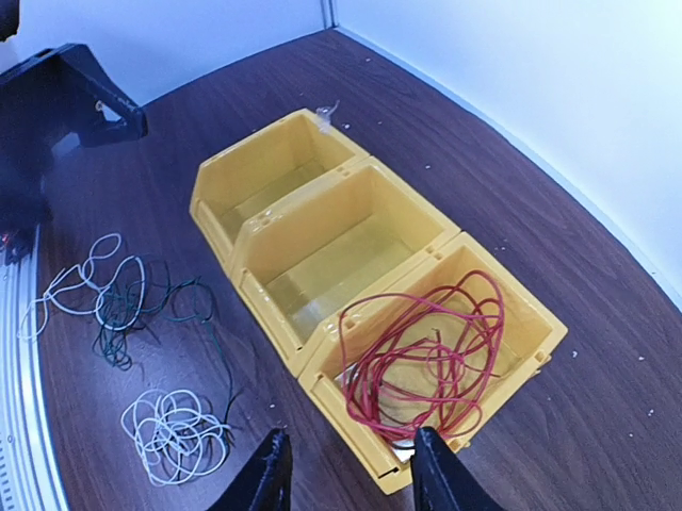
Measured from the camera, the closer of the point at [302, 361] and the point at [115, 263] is the point at [302, 361].
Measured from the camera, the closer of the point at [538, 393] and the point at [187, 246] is the point at [538, 393].
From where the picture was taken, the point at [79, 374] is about 32.4 cm away.
